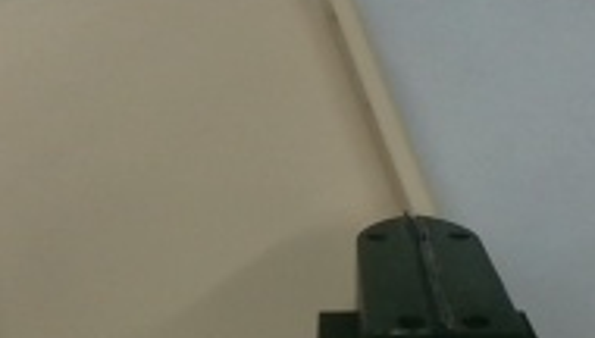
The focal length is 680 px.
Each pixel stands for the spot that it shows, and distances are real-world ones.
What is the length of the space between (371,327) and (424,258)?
18mm

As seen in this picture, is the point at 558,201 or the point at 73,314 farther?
the point at 558,201

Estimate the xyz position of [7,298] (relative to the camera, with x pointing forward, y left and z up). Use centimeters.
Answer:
(10.0, 4.1, -1.9)

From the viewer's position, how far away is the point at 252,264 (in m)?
0.10

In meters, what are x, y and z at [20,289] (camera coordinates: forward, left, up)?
(0.101, 0.040, -0.018)

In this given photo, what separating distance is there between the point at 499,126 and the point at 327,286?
5.2 centimetres

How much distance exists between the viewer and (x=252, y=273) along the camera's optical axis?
3.94 inches

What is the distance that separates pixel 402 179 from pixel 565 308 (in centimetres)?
3.8

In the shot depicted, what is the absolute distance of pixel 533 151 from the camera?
12.6cm

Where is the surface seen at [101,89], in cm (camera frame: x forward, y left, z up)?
(13.0, 3.5, 1.4)

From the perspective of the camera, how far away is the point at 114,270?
101 millimetres

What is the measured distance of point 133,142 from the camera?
4.47 inches

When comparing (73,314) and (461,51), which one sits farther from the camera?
(461,51)

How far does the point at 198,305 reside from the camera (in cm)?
9.8

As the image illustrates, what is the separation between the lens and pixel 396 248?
9.0 cm

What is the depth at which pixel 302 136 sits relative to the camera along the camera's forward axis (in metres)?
0.12

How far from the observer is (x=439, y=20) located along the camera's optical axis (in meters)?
0.14

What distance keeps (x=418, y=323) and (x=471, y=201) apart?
5.4 centimetres

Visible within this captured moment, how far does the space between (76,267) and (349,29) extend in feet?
0.23

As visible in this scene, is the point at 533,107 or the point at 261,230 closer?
the point at 261,230

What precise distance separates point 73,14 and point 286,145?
57 millimetres
